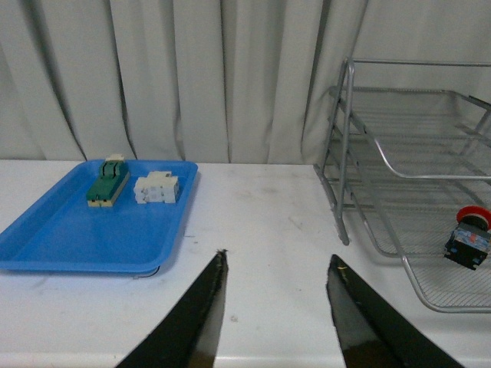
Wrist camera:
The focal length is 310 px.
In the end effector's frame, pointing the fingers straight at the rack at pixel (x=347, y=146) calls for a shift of 15.5 cm to the right and 11.8 cm down.
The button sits 33.8 cm from the gripper's fingertips.
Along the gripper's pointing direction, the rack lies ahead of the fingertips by 38.2 cm.
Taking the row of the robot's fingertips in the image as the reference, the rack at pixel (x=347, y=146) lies above it.
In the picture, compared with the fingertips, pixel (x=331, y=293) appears lower.
